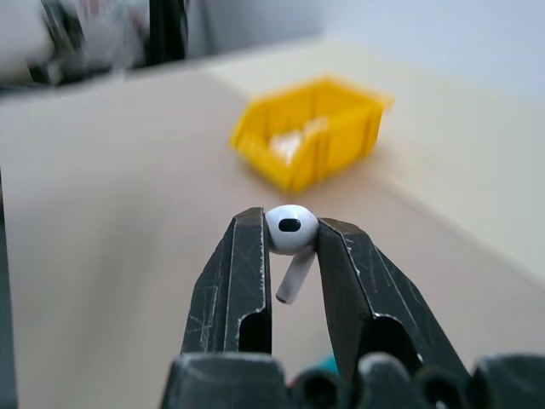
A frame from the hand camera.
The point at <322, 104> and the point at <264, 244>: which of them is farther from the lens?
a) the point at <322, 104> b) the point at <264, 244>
a
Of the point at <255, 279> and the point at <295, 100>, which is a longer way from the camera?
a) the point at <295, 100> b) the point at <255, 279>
a
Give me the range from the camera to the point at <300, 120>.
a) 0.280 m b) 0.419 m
b
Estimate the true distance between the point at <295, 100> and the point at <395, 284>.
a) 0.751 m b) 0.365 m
b
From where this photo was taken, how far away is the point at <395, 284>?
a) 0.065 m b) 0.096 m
a
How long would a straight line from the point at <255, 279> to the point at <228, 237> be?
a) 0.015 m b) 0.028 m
a
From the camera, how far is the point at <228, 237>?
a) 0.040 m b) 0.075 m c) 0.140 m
b
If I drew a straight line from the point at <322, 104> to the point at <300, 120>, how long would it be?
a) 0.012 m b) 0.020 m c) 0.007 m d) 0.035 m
d
